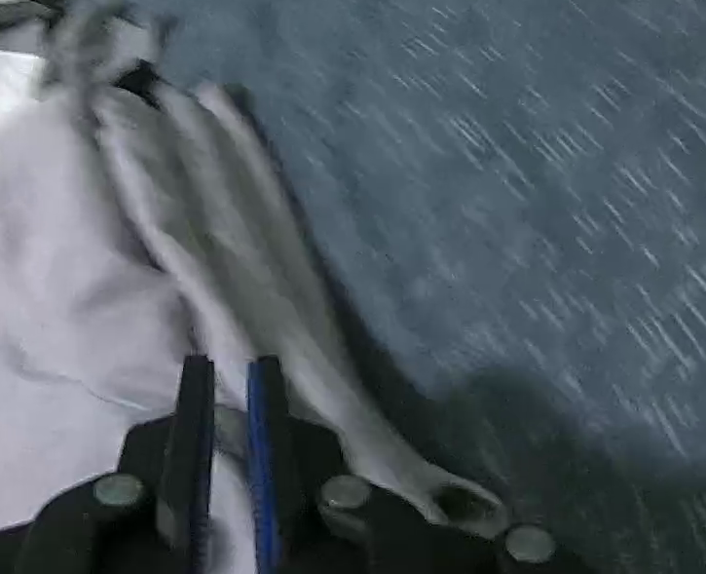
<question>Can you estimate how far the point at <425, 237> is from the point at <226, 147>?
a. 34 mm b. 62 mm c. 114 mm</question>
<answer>c</answer>
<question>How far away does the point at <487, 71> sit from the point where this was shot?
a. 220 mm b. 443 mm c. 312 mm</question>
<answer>a</answer>
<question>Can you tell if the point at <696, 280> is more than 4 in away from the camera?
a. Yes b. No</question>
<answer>a</answer>
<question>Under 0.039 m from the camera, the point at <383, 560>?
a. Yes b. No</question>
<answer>b</answer>
